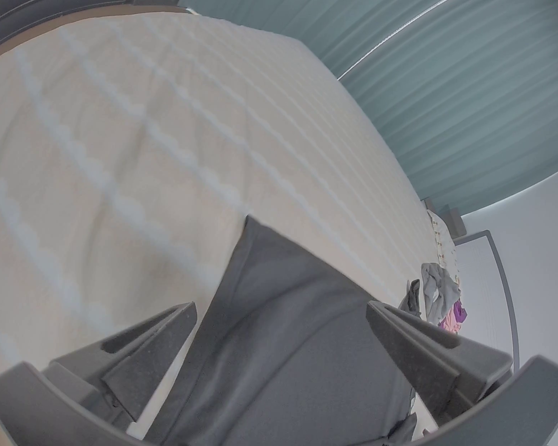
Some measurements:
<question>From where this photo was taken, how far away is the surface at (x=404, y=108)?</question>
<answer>roughly 105.8cm</answer>
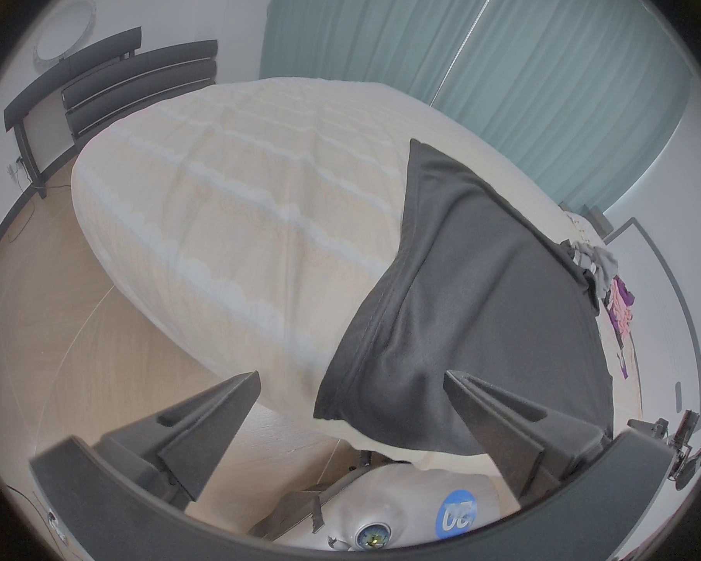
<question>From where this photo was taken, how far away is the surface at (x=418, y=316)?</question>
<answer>roughly 13.5cm</answer>
